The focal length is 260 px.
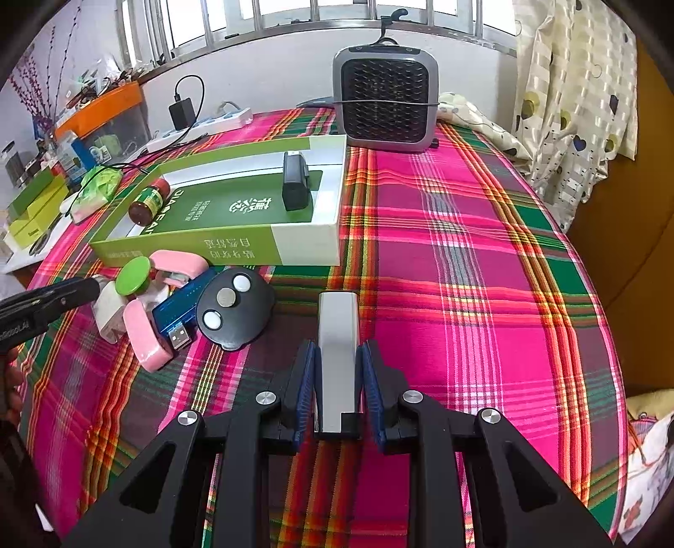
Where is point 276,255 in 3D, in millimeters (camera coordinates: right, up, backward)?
(-37, 18, -161)

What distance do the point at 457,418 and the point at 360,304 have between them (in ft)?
0.28

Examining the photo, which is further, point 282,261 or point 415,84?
point 415,84

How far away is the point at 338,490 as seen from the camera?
86mm

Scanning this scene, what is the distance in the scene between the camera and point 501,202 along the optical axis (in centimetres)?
20.6

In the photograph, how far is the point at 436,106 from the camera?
0.22 meters

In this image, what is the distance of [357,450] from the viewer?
0.321 ft

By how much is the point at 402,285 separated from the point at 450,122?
0.39m

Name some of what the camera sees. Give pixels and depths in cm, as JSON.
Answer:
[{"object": "green tray", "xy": [236, 249], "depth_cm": 15.8}, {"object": "silver block", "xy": [338, 337], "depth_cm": 12.3}, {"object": "black round remote", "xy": [234, 310], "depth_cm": 13.0}, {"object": "plaid tablecloth", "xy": [464, 295], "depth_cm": 14.4}]

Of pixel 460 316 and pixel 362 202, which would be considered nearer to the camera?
pixel 460 316

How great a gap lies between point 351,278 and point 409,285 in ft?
0.12

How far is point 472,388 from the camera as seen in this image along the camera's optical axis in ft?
0.36

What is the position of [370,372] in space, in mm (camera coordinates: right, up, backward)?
(13, -34, -93)

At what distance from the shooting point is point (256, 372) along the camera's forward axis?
0.12 meters

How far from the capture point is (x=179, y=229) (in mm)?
206

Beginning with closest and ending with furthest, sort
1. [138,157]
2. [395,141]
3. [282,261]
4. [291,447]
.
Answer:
[291,447]
[282,261]
[395,141]
[138,157]

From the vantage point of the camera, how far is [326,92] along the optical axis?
51.8cm

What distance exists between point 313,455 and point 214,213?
0.685 feet
